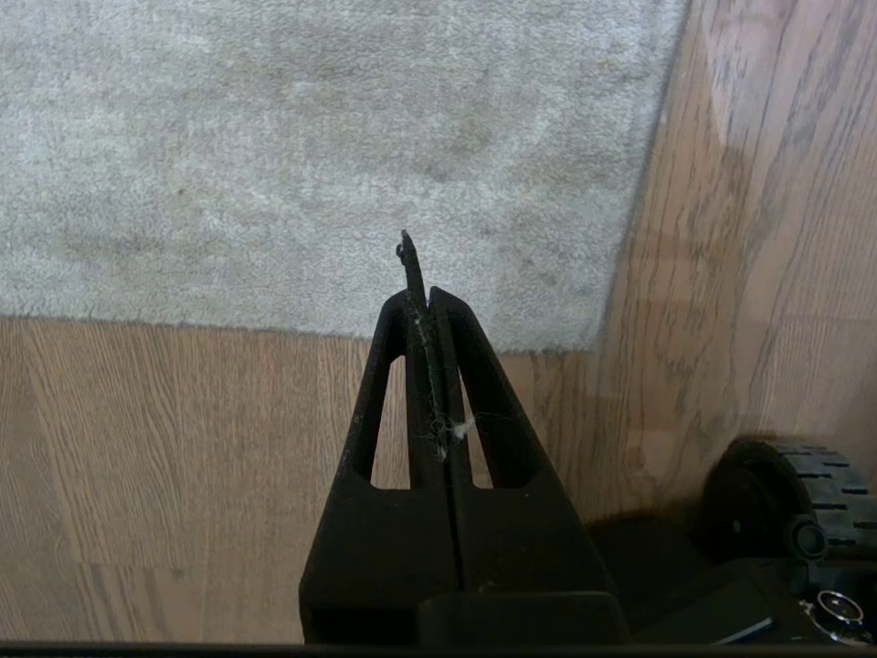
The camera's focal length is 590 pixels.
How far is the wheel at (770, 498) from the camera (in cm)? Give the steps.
Physical span ≈ 13.5 cm
Edge pixels: (702, 499), (873, 497)
Apparent span = √((873 - 702)² + (499 - 497)²) = 171 px
Distance = focal length · physical span / apparent span = 590 · 13.5 / 171 = 46.6 cm
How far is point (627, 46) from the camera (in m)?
0.39
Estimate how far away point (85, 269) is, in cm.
47.0
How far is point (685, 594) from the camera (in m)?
0.37
